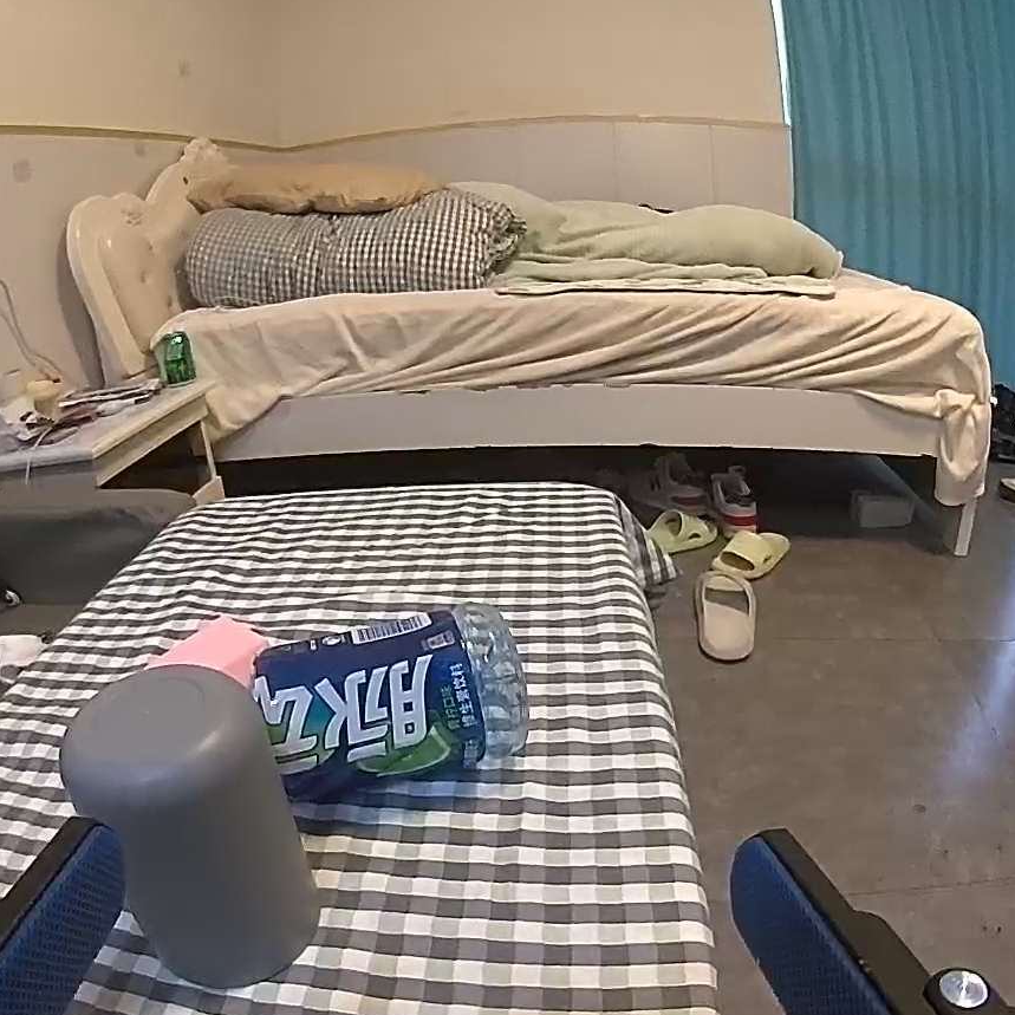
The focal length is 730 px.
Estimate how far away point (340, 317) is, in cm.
149.8
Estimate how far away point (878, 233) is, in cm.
230.7
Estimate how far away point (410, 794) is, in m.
0.315
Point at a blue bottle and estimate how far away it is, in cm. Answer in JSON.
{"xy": [422, 695], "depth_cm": 29.2}
